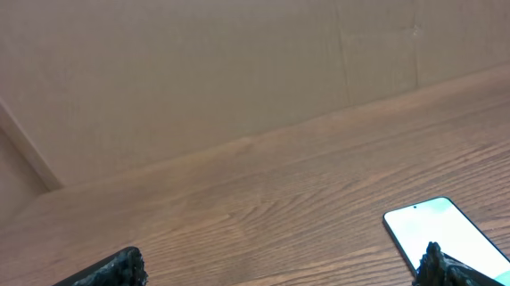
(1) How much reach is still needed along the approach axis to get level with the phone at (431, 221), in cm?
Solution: About 16.8 cm, forward only.
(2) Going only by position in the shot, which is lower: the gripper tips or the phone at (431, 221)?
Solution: In the shot, the gripper tips appear lower than the phone at (431, 221).
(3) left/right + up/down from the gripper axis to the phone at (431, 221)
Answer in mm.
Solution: Shift 149 mm to the right and 114 mm down.
